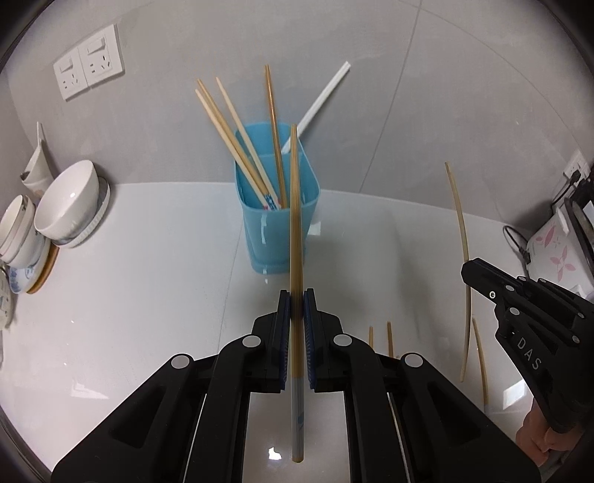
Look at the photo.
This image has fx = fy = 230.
Q: Check which of pixel (406, 143) and pixel (388, 373) is farther from the camera. Answer in a sentence.
A: Of pixel (406, 143) and pixel (388, 373), the more distant from the viewpoint is pixel (406, 143).
Q: How far is pixel (404, 246) from me, looking through this camera (millimeters)? Answer in a sentence.
A: Along the camera's viewing axis, pixel (404, 246) is 389 mm out.
Q: depth from camera for pixel (264, 187)
Use millimeters. Answer in a sentence.
A: The estimated depth of pixel (264, 187) from the camera is 277 mm.
Q: What is the distance between pixel (194, 246) and pixel (264, 187), measured point to point (millimeters)? Answer in a sentence.
A: From pixel (194, 246) to pixel (264, 187) it is 154 mm.
